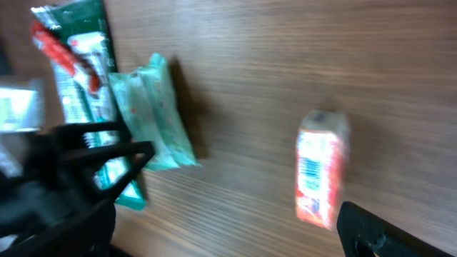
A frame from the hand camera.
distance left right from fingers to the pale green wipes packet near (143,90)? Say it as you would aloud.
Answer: nine centimetres left
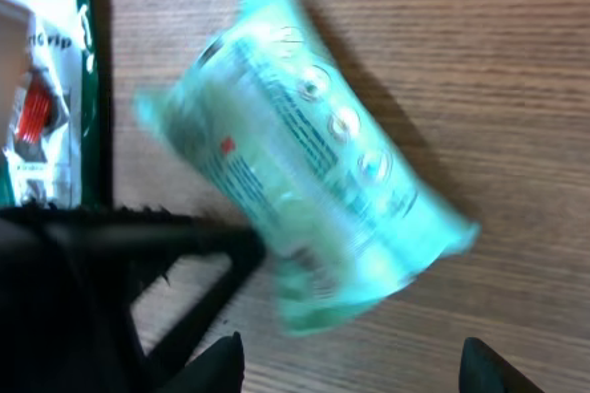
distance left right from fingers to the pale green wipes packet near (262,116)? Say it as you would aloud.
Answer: three centimetres left
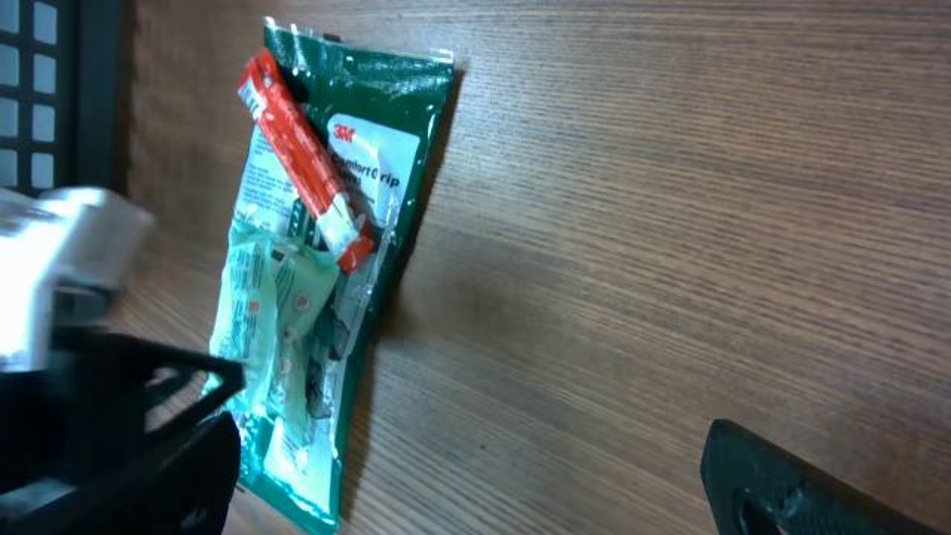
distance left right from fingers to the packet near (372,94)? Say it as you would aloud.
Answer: six centimetres left
